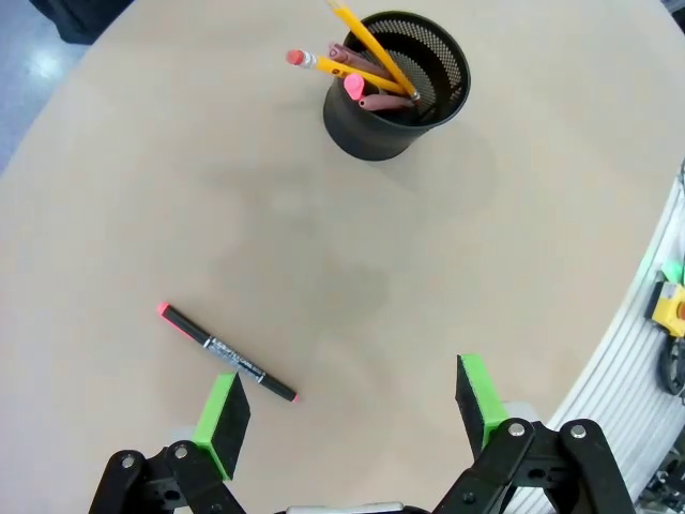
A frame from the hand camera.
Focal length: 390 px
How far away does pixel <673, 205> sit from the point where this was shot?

0.542m

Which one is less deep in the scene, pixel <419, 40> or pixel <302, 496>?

Pixel <419, 40>

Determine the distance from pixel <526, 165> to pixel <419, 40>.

0.172m

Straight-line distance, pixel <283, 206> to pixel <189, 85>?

0.133m

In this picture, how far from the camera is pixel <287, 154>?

0.301m

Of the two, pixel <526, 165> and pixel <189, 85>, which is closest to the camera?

Pixel <189, 85>

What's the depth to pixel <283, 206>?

0.304m

